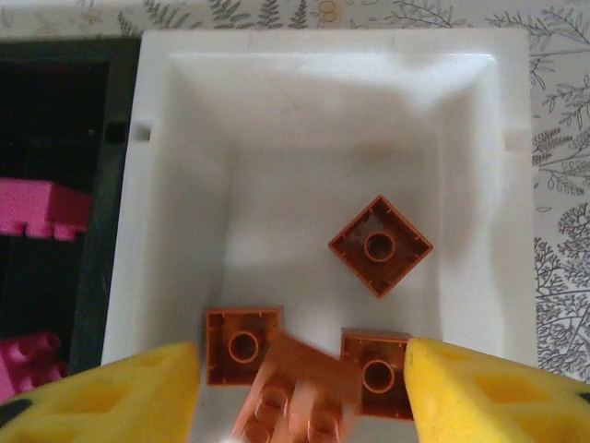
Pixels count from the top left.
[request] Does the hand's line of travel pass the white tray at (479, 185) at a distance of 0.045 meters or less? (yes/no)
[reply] No.
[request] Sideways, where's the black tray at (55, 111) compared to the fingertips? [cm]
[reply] Left by 11.0 centimeters.
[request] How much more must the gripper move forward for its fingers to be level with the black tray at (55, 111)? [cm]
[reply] 9.8 centimeters.
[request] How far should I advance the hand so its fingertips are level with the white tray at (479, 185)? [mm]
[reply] 36 millimeters.
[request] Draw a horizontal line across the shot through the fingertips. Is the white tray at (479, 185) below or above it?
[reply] Above.
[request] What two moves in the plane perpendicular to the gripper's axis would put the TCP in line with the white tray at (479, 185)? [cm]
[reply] Right by 5.6 centimeters and up by 3.5 centimeters.
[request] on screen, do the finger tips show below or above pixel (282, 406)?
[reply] Above.
